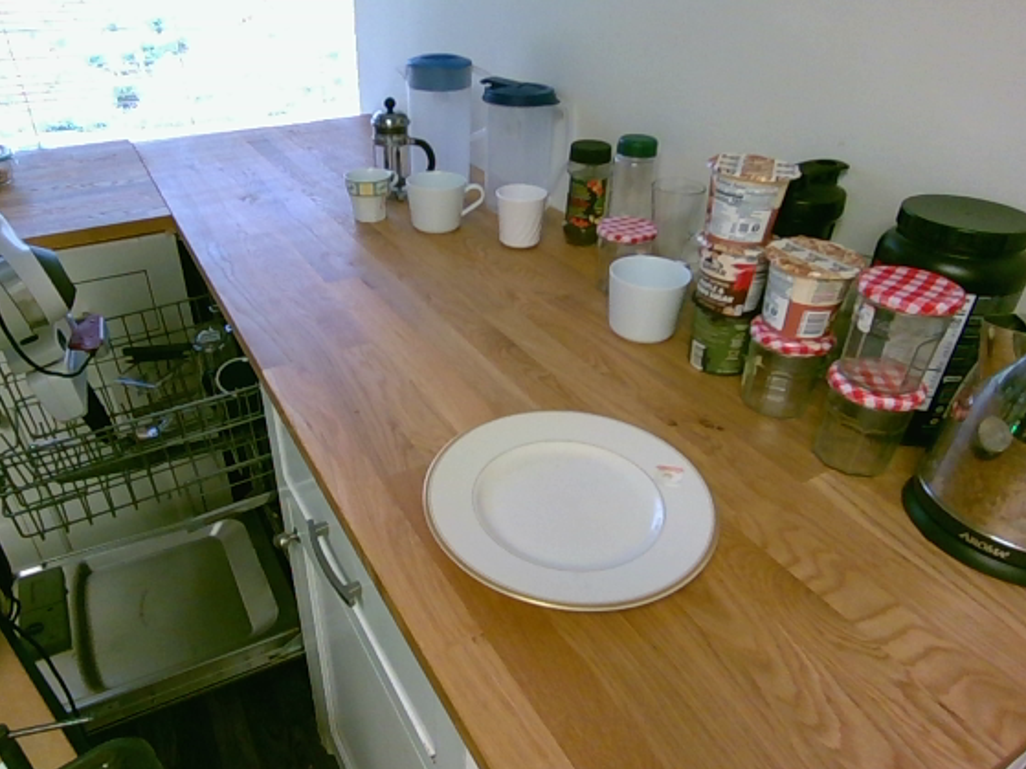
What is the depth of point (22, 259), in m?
0.80
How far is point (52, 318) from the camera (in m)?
0.83
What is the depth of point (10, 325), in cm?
78.9
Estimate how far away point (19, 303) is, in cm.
79.1
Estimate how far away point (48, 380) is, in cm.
88.6
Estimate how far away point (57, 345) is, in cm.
88.7
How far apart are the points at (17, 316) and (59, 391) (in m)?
0.13
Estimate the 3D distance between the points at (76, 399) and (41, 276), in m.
0.18
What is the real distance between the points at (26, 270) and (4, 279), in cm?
2.4
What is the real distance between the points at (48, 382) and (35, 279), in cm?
14.9
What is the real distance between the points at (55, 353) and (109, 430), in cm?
19.2
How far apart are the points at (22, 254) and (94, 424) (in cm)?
30.3
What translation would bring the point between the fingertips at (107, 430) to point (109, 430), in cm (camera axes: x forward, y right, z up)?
-0.9, 0.7, 0.1
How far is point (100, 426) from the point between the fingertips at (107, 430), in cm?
2.1
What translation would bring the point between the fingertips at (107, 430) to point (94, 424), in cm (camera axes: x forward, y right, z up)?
-2.6, -0.6, 1.0
